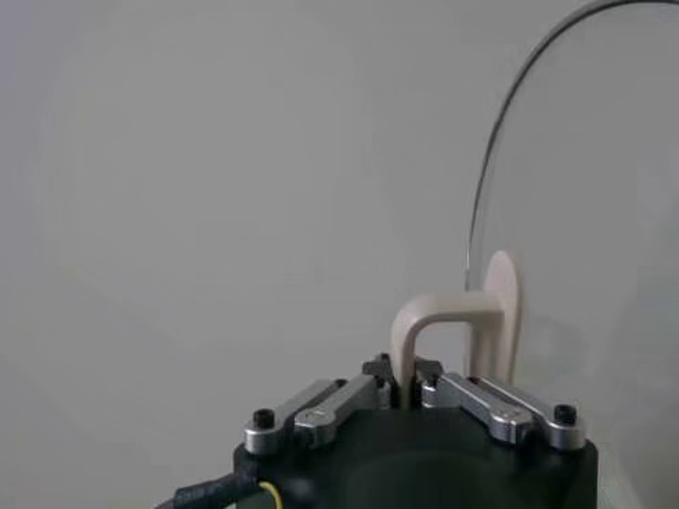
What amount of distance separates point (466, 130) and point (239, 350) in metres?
0.451

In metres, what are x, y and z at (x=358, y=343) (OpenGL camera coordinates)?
(0.029, -0.127, -0.646)

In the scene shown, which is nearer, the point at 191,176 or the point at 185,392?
the point at 191,176

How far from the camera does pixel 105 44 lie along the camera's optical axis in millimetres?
638

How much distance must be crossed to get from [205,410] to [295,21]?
58.2 centimetres

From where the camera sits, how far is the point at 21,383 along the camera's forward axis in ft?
2.679

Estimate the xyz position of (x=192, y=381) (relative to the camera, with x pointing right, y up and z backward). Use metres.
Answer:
(-0.228, -0.199, -0.731)

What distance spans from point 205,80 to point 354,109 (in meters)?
0.205

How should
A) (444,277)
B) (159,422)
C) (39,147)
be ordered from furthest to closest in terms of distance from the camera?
1. (159,422)
2. (39,147)
3. (444,277)

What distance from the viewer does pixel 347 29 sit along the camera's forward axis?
0.546 meters

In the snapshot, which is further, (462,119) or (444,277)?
(444,277)

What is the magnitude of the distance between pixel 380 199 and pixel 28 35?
542 millimetres

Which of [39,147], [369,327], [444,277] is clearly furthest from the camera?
[39,147]

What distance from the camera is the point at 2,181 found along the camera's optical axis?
2.431 feet

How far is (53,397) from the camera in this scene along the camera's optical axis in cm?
80.7

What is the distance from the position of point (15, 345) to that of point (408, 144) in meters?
0.731

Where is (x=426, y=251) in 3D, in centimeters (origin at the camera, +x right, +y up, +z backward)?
(11.5, 0.4, -58.6)

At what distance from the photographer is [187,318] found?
0.709 m

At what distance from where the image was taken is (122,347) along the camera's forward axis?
749mm

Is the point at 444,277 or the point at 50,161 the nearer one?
the point at 444,277

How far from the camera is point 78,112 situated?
676mm

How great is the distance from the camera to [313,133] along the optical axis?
23.27 inches

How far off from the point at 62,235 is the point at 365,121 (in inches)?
19.95
